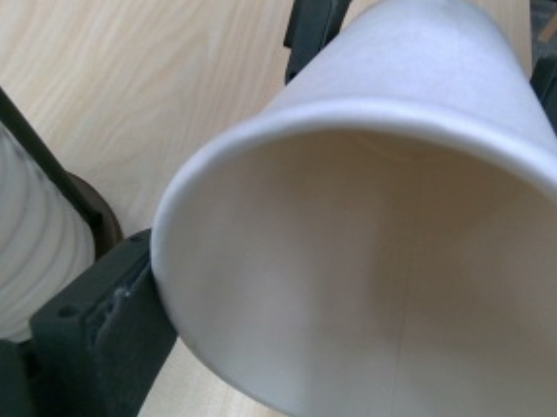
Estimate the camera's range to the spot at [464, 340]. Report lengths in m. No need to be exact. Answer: That's 0.09 m.
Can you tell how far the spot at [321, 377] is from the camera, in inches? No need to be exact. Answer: Somewhere near 4 in.
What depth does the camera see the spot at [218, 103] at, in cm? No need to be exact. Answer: 27 cm, roughly.
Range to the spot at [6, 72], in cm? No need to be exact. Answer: 28 cm, roughly.
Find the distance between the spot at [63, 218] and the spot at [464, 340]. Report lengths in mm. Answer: Around 163 mm.
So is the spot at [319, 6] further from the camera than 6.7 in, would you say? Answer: No.
